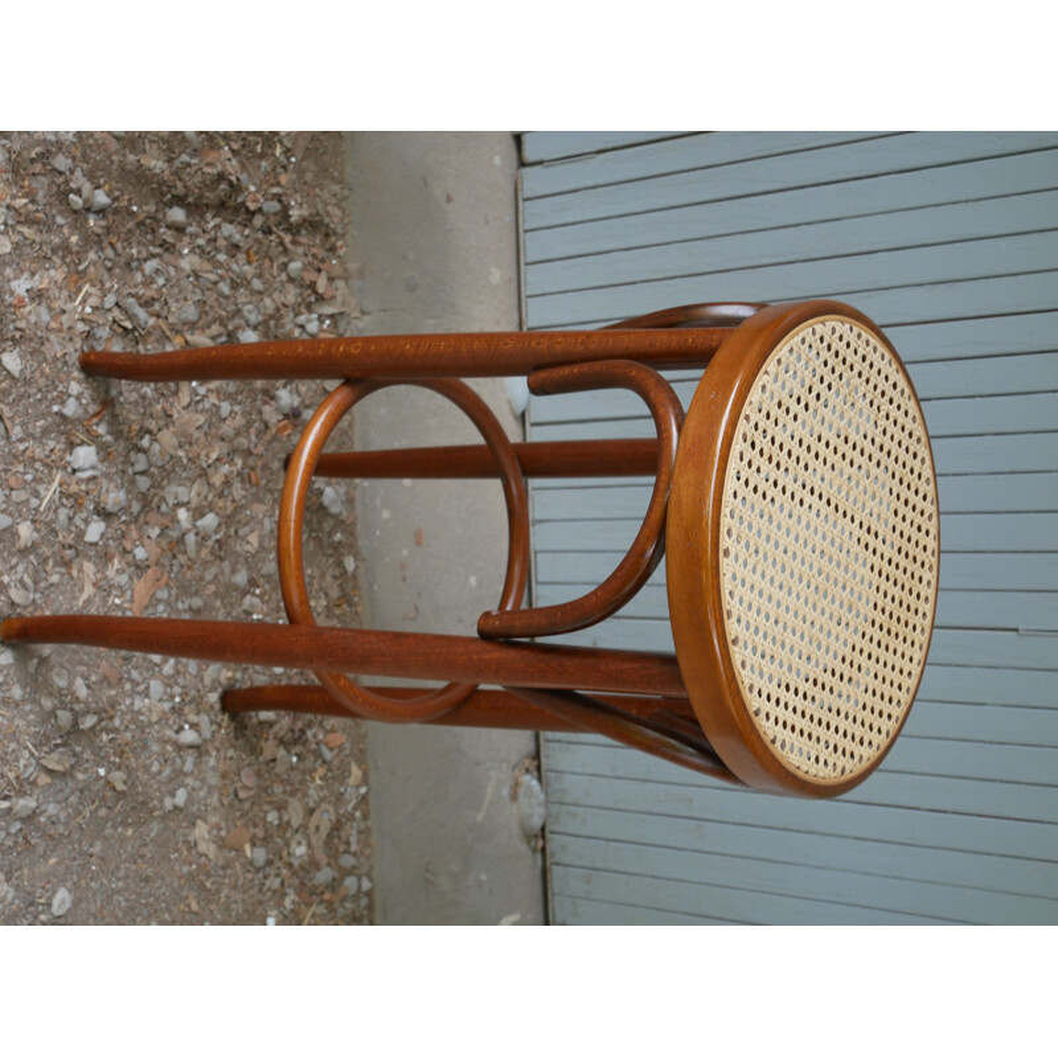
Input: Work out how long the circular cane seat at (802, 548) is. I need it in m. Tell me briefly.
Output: Approximately 0.36 m.
